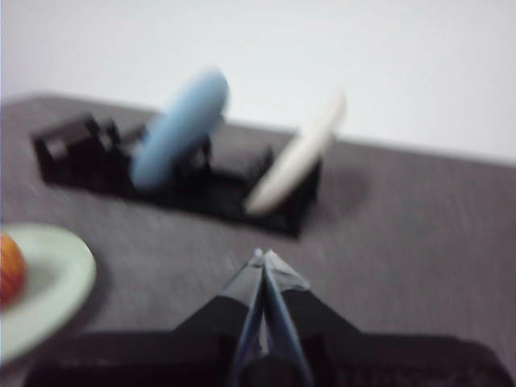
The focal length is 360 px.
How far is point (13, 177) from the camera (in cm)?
57.0
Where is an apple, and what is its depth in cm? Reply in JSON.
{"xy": [10, 270], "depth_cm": 32.5}
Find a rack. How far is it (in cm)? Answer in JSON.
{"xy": [89, 157], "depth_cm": 55.4}
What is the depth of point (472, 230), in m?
0.499
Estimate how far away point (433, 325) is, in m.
0.354
